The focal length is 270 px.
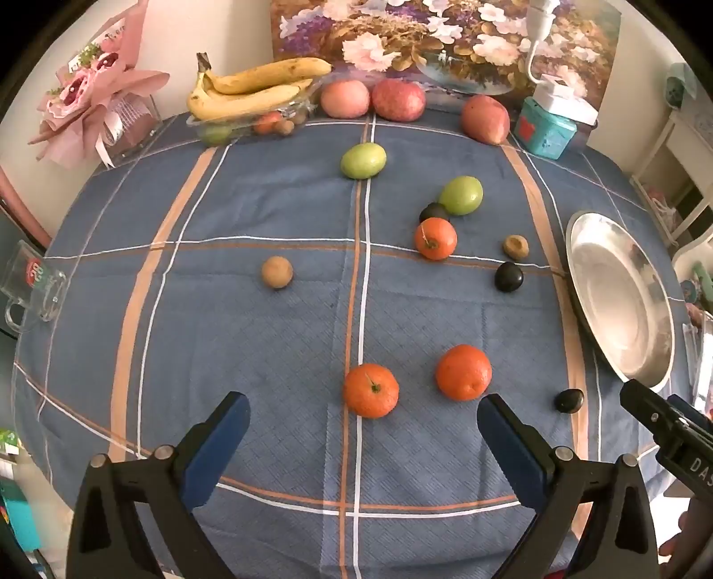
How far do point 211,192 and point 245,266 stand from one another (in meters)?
0.13

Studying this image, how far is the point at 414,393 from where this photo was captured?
193mm

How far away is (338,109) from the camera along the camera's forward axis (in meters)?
0.31

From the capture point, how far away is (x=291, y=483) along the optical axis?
16.4cm

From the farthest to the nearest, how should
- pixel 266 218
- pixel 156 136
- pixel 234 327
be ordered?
pixel 156 136, pixel 266 218, pixel 234 327

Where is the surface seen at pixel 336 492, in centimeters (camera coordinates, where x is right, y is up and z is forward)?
(-1.7, -12.7, 16.3)

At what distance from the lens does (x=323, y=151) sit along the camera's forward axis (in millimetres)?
294

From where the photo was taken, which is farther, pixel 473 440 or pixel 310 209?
pixel 310 209

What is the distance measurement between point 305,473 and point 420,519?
3.55 inches

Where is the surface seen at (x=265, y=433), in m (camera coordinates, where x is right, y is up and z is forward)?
(-0.069, -0.088, 0.179)

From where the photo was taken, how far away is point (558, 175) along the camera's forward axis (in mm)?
304

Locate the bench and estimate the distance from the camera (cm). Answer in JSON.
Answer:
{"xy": [268, 348], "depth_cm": 20.4}

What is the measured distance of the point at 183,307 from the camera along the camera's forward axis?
0.705ft

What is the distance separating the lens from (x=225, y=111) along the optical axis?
260 mm

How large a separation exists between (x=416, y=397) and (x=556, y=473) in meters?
0.14

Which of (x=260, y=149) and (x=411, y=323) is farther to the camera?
(x=260, y=149)

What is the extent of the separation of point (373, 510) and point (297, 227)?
248mm

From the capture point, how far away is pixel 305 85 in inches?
11.33
